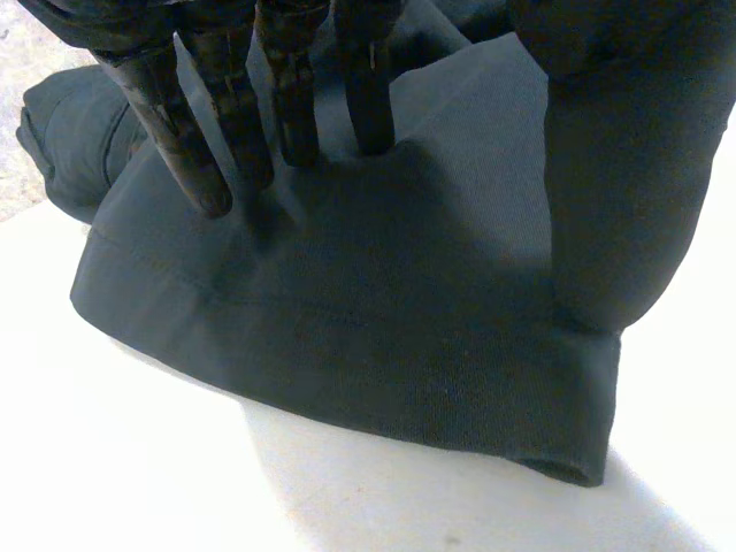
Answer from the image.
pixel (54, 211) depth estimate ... 42.6 centimeters
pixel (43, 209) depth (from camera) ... 44.1 centimeters
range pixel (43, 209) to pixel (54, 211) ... 2.7 centimeters
